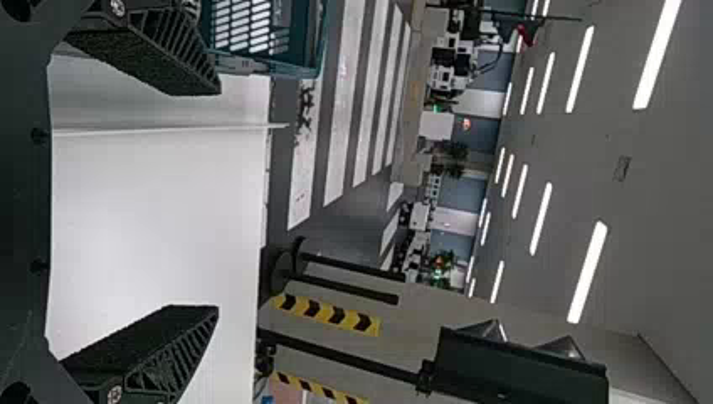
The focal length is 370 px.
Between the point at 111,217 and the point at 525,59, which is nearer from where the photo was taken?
the point at 111,217

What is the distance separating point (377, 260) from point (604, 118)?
4264mm

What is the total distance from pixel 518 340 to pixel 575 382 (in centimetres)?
99.6

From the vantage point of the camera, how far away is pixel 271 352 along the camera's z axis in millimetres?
2656

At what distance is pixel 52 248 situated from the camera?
1.093 feet

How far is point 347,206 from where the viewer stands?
13.689 ft

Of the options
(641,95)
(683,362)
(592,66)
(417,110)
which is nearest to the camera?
(683,362)

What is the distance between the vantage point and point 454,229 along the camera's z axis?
12816 millimetres

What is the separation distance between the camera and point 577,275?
4.16m

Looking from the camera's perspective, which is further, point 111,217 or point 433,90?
point 433,90

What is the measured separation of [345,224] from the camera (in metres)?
4.27

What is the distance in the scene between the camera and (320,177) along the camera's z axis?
3.16m

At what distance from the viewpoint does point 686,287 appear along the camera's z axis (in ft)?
7.79

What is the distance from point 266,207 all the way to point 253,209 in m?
1.72

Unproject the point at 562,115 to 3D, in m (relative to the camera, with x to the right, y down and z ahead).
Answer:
(3.450, -1.427, 6.078)

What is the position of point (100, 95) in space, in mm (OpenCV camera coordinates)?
(-246, -101, 346)

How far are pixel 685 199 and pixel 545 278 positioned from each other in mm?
2912

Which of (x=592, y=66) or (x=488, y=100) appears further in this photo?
(x=488, y=100)

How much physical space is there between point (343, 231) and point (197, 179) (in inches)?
149.13

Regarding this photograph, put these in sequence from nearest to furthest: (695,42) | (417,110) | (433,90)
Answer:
1. (695,42)
2. (417,110)
3. (433,90)

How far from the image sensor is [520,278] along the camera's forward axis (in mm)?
6631

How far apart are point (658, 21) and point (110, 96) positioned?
4.71m

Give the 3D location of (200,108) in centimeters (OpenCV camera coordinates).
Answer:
(-20.6, -12.1, 48.0)
